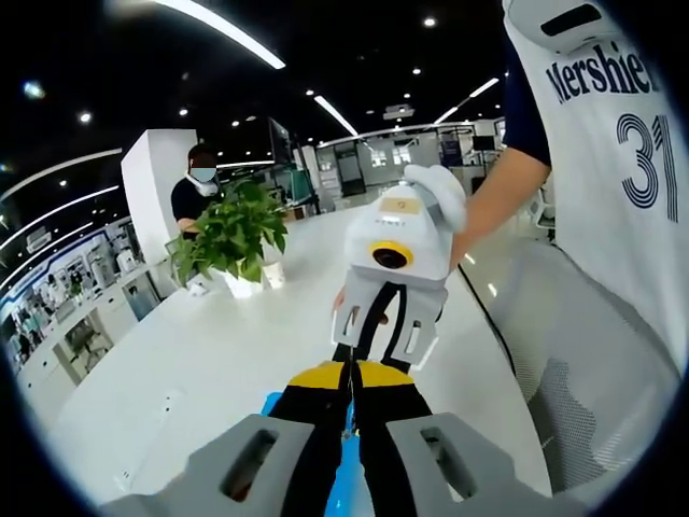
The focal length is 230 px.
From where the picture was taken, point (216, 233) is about 53.8 cm away.
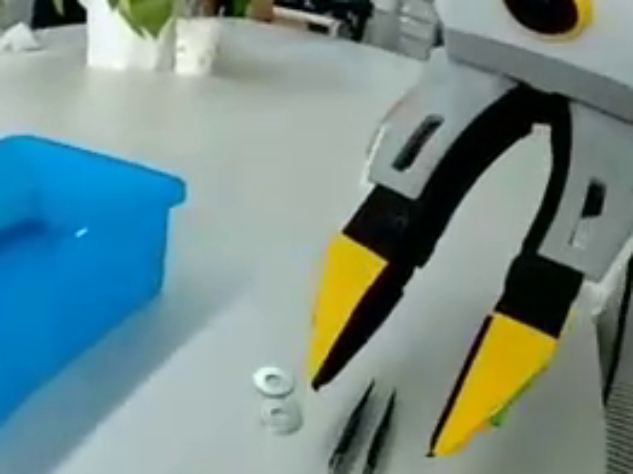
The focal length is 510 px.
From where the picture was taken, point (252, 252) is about 27.9 cm away.
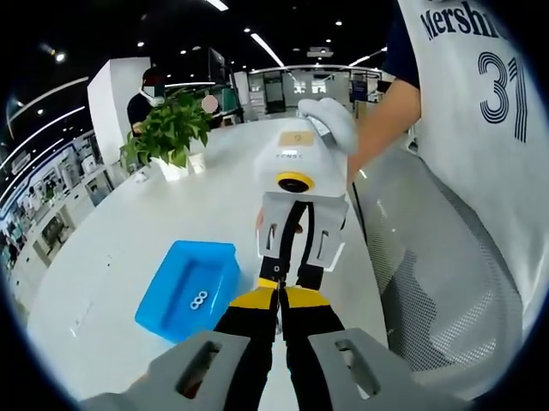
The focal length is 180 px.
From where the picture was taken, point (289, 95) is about 494.5 cm away.
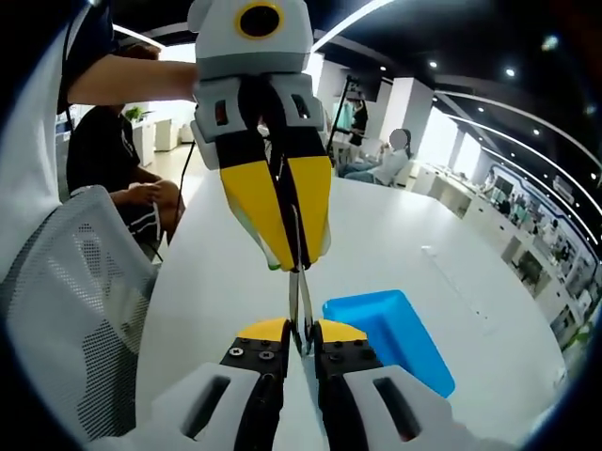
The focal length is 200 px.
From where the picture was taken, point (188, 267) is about 26.3 cm away.
